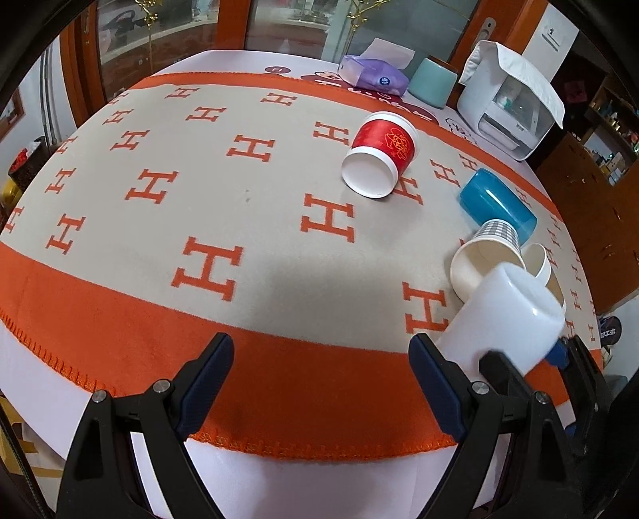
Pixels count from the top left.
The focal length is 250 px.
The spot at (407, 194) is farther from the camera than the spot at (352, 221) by 4 cm.
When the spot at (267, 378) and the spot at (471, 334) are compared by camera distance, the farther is the spot at (267, 378).
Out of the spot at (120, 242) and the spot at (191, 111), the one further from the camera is the spot at (191, 111).
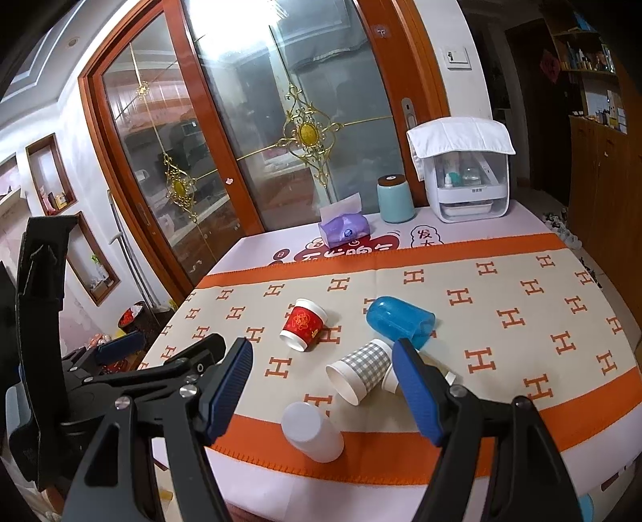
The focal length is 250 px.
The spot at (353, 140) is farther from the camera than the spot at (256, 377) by 32 cm.
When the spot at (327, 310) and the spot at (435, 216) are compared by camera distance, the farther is the spot at (435, 216).
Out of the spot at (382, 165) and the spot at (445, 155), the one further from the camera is the spot at (382, 165).
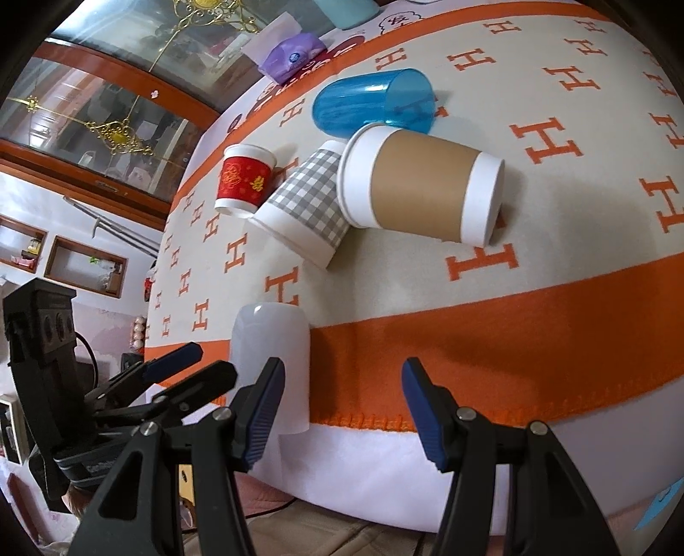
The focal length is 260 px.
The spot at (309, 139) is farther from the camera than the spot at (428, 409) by 19 cm.
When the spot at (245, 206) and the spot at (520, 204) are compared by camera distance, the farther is the spot at (245, 206).
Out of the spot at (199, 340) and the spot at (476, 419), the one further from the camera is the spot at (199, 340).
